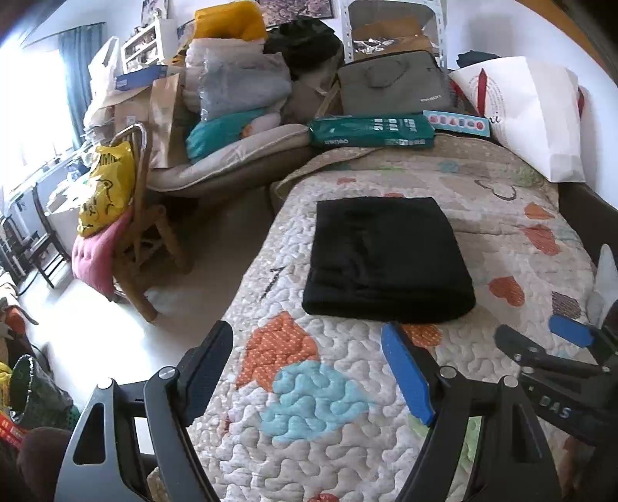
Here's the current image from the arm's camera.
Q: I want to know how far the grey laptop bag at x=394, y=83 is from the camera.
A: 604 mm.
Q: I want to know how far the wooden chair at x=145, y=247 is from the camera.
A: 729 mm.
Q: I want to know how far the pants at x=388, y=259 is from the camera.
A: 249 mm.
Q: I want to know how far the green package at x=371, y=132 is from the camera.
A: 521 mm.
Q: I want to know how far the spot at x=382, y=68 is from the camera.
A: 607 mm.
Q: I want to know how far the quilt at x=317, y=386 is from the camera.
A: 201 mm.
